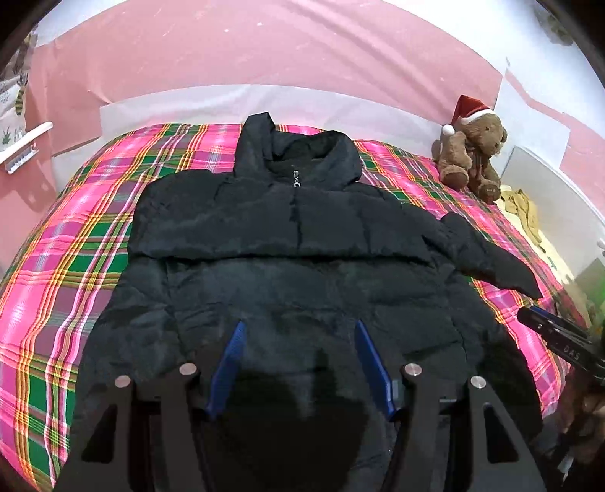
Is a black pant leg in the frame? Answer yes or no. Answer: no
From where this photo was taken, how far away is the point at (257, 234)? Answer: ~26.3 centimeters
How far does the black puffer jacket seen at (294, 243) lie from the point of view of this shot? Answer: ~26.3 centimeters
